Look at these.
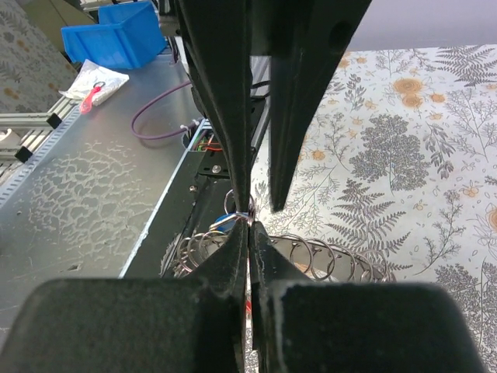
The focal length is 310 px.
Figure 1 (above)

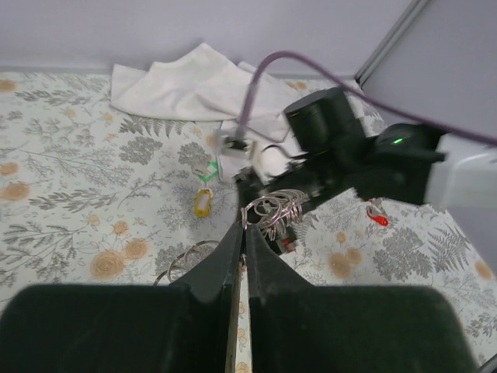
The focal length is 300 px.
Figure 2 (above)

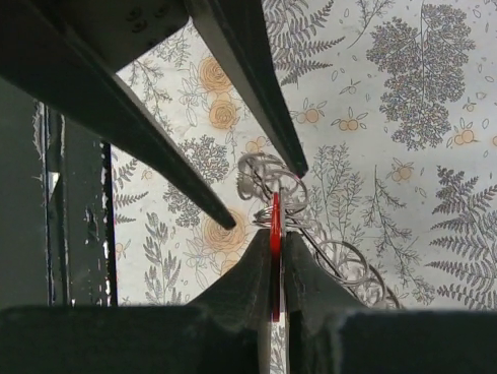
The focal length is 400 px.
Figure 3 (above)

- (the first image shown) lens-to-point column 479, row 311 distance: 30.4 cm
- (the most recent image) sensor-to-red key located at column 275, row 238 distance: 12.3 cm
